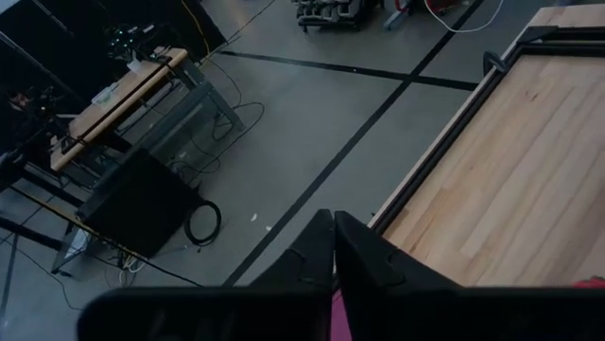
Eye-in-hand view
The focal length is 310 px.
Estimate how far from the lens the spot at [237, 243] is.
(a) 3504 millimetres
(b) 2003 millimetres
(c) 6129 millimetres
b
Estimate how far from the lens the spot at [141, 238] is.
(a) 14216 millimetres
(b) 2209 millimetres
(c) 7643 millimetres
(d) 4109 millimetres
b
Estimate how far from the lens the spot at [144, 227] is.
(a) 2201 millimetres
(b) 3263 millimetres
a
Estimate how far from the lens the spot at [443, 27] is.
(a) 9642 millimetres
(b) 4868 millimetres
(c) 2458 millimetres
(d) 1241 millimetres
c
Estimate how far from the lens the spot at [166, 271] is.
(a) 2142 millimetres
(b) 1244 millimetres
a
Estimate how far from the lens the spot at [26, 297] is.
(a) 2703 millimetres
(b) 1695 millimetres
a
